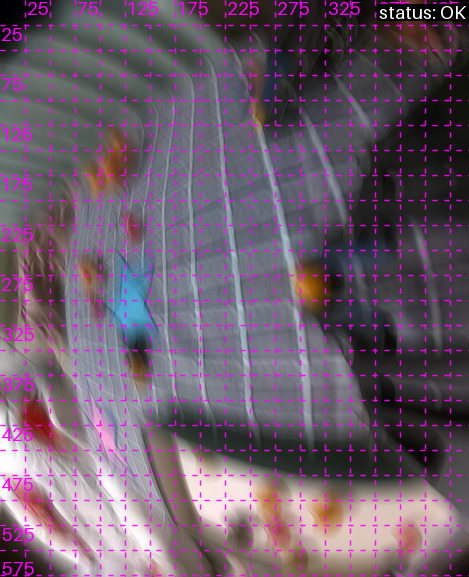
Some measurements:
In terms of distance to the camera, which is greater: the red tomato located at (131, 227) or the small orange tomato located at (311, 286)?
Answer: The red tomato
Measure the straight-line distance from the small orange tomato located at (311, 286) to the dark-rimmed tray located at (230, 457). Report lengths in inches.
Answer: 5.0 inches
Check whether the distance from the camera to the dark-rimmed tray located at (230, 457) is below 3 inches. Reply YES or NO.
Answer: NO
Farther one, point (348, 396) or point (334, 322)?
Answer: Point (348, 396)
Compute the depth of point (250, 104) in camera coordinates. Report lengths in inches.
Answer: 6.8 inches
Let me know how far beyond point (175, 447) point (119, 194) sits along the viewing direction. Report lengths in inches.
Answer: 4.5 inches
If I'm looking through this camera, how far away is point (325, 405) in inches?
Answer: 4.7 inches
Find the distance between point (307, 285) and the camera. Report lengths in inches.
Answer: 4.4 inches
